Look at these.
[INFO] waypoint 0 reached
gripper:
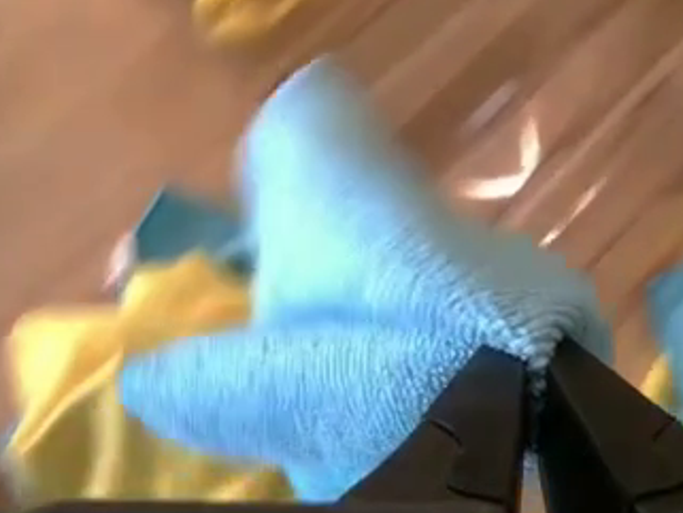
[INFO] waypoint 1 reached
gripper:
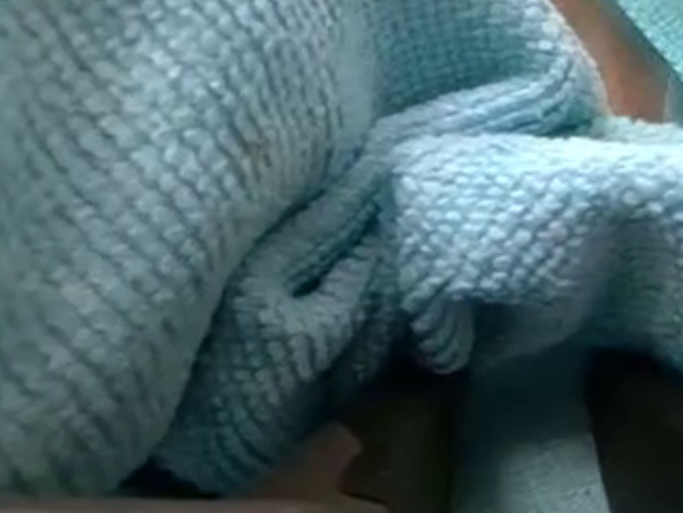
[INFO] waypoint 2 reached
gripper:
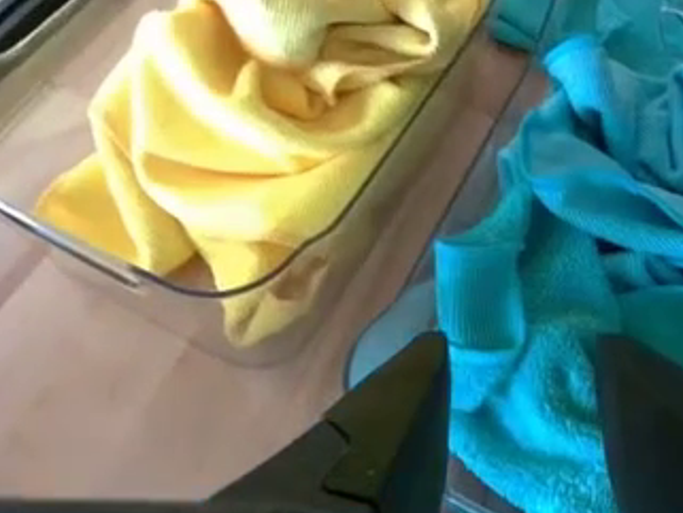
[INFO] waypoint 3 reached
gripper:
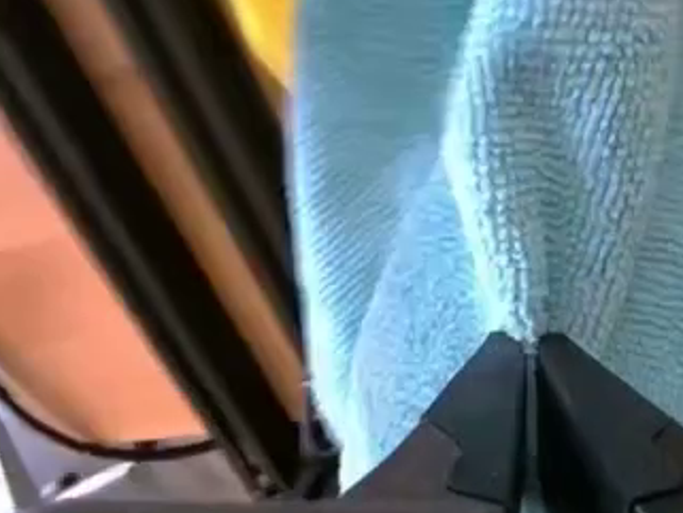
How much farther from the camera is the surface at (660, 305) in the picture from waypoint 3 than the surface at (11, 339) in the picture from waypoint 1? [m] 0.039 metres
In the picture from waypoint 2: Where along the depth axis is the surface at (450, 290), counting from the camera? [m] 0.254 metres
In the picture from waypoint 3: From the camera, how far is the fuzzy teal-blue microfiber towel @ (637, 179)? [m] 0.102 metres
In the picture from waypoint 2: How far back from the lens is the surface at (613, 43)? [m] 0.391 metres
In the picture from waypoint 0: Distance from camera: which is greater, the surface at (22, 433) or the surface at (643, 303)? the surface at (643, 303)
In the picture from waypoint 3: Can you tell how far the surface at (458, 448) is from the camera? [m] 0.067 metres
